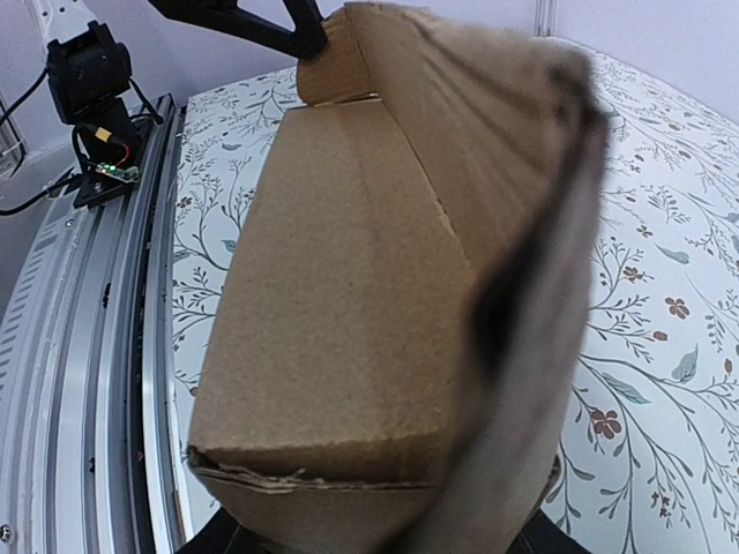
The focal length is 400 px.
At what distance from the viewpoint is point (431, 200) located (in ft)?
0.308

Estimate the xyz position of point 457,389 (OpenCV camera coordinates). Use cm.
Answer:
(1.2, 1.6, 5.2)

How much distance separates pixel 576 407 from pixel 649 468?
0.047m

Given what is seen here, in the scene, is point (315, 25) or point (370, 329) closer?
point (370, 329)

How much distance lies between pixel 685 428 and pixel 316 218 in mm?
190

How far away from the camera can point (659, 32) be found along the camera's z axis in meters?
0.432

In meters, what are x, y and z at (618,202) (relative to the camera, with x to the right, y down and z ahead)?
(0.187, -0.054, 0.254)

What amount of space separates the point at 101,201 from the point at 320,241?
0.350 m

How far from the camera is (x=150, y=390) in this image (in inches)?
7.68

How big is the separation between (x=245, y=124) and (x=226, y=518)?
40.8 cm

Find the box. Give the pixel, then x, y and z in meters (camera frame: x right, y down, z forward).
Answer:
(346, 289), at (-0.004, 0.003, 0.070)

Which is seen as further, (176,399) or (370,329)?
(176,399)

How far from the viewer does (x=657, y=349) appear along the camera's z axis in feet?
0.553

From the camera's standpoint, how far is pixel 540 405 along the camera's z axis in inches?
1.95

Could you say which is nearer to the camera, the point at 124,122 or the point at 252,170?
the point at 252,170

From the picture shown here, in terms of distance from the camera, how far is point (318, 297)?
6.9 cm

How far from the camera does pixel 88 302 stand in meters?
0.227

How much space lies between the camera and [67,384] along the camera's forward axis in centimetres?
18.1
